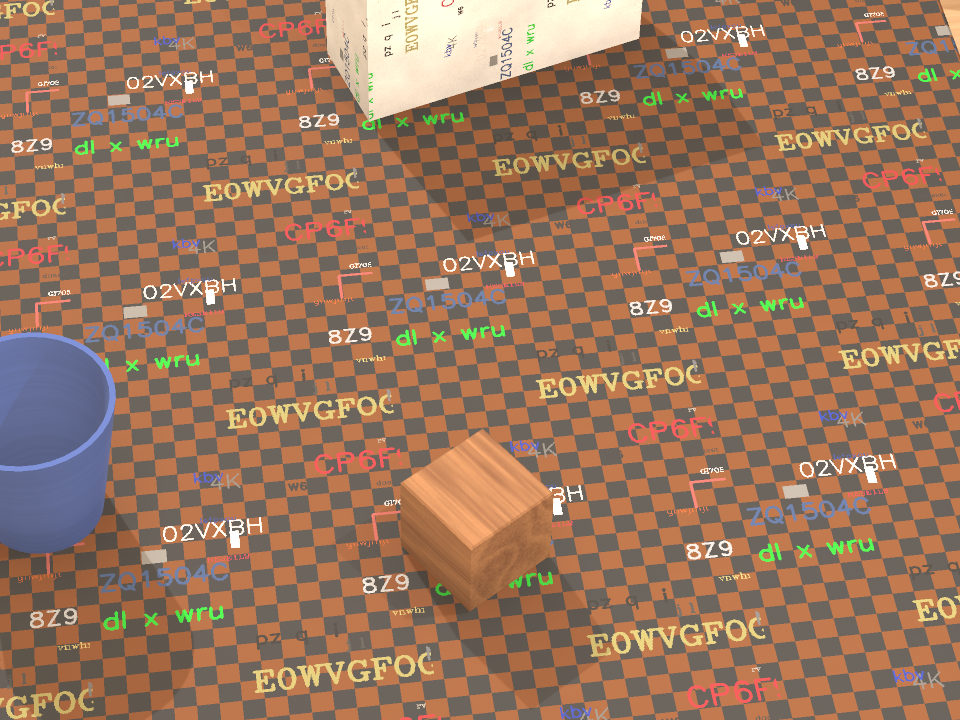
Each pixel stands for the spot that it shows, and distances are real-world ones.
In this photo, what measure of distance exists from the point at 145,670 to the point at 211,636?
3.6cm

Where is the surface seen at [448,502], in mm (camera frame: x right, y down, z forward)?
(-15, 69, 1294)

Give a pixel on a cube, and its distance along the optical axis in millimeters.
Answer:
(476, 519), 1288 millimeters

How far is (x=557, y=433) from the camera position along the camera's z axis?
1391 millimetres

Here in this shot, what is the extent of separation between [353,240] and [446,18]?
0.14 meters

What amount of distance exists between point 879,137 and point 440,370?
1.005ft

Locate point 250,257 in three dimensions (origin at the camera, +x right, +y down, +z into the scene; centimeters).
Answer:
(-12.5, -5.6, 146.6)

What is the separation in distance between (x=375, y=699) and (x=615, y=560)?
0.473ft

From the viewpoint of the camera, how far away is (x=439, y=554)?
4.296ft

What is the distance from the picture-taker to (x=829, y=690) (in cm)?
129.1

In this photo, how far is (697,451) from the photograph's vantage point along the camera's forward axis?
4.543ft

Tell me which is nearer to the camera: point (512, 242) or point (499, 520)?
point (499, 520)

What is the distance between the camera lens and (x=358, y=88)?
153.3 centimetres

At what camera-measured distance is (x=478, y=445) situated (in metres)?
1.32

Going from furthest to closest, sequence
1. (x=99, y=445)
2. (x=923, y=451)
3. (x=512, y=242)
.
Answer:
(x=512, y=242) > (x=923, y=451) > (x=99, y=445)

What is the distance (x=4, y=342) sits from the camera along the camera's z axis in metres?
1.31

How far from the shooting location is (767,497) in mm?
1366

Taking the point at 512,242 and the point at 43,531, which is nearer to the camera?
the point at 43,531
